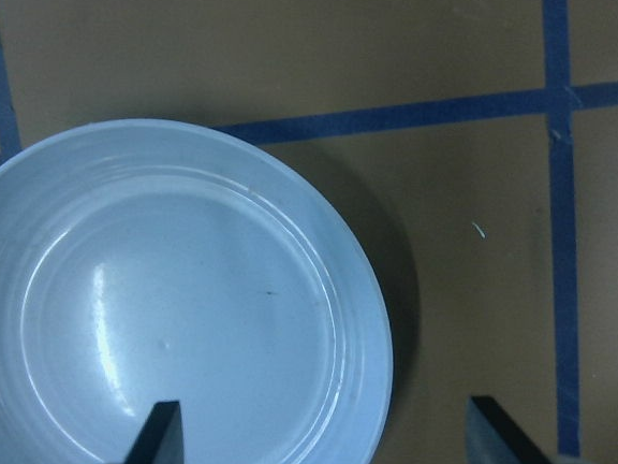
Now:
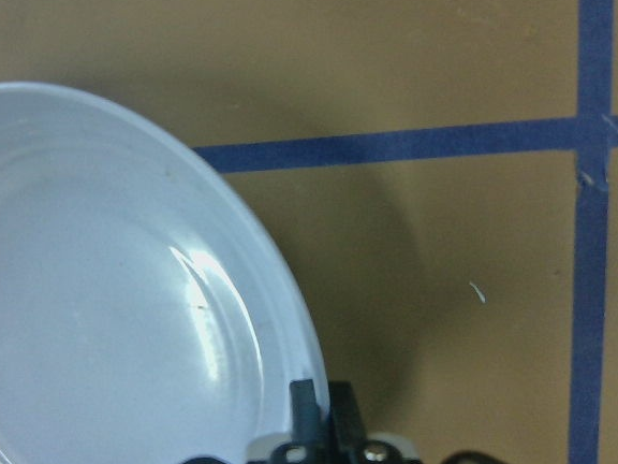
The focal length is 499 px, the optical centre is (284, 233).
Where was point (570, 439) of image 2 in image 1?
[556, 345]
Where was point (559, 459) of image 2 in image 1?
[549, 362]
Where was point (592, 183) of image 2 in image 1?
[560, 138]
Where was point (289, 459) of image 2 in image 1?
on the gripper
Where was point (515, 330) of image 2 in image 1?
[509, 258]
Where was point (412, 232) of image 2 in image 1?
[425, 184]
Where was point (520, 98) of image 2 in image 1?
[503, 75]
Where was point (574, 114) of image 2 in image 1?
[543, 86]
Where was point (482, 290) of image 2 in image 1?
[482, 228]
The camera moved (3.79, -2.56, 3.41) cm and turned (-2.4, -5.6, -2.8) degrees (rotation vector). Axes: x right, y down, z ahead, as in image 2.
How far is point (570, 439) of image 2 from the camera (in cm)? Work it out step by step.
In image 1: (556, 345)
Lens distortion: small
Without the rotation = (556, 345) rotated by (2.4, 5.6, 2.8) degrees = (614, 344)
Parallax in y = 344 - 439 = -95 px
Pixels from centre = 344 - 233 = 111 px
Depth = (focal length * move down - pixels from centre * move ahead) / parallax = (499 * (-2.56) - 111 * 3.41) / (-95) = (-1277.44 - 378.51) / (-95) = -1655.95 / (-95) = 17.4 cm
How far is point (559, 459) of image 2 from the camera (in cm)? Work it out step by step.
In image 1: (549, 362)
Lens distortion: small
Without the rotation = (549, 362) rotated by (2.4, 5.6, 2.8) degrees = (605, 361)
Parallax in y = 361 - 459 = -98 px
Pixels from centre = 361 - 233 = 128 px
Depth = (focal length * move down - pixels from centre * move ahead) / parallax = (499 * (-2.56) - 128 * 3.41) / (-98) = (-1277.44 - 436.48) / (-98) = -1713.92 / (-98) = 17.5 cm
